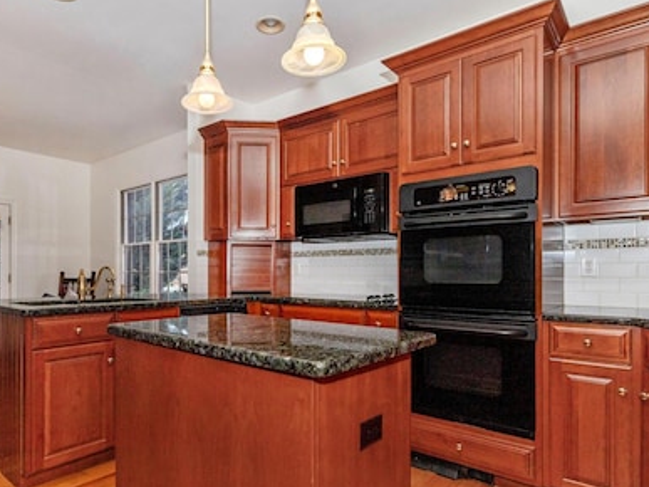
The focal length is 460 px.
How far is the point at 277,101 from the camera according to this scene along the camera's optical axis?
4307 mm

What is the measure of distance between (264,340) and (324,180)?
231cm

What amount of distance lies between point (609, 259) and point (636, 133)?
0.66 metres

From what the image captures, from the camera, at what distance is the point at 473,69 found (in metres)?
2.58

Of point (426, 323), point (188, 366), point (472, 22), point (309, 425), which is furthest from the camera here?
point (472, 22)

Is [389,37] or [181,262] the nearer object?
[389,37]

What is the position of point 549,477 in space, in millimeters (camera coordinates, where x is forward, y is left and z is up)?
(2216, -1029, -1097)

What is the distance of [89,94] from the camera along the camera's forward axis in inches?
161

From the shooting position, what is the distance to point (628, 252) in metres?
2.61

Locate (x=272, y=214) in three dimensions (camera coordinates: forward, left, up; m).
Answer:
(3.69, 0.43, 0.22)

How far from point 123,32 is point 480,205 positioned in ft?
8.21

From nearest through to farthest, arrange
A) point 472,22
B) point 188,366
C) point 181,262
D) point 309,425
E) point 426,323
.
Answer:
point 309,425 < point 188,366 < point 426,323 < point 472,22 < point 181,262

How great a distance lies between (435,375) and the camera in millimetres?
2533

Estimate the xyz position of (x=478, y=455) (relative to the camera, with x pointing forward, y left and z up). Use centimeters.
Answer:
(238, -77, -108)

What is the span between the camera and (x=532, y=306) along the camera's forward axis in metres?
2.29

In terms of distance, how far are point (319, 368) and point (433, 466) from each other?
195cm

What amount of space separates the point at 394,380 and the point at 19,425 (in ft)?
6.49

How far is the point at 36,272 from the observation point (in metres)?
5.70

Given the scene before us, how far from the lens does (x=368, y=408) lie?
3.86 ft

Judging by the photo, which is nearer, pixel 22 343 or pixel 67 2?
pixel 22 343

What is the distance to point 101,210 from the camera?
621 centimetres

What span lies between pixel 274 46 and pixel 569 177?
208cm

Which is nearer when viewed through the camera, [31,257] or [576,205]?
[576,205]
